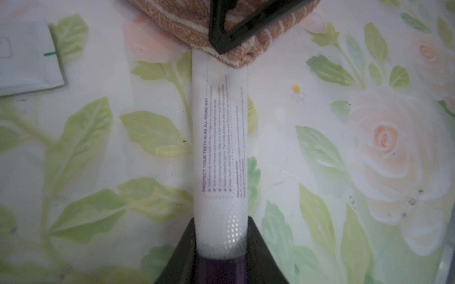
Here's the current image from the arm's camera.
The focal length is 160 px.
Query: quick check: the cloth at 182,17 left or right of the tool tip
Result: left
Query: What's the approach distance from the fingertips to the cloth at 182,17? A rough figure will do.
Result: around 8 cm
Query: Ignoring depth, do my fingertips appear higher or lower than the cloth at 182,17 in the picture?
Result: lower
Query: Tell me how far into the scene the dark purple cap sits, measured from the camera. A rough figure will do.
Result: around 7 cm
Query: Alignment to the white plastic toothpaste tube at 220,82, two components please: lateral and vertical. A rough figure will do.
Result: 0 cm left, 7 cm up
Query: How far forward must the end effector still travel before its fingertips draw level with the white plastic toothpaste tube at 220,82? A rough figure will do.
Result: around 6 cm
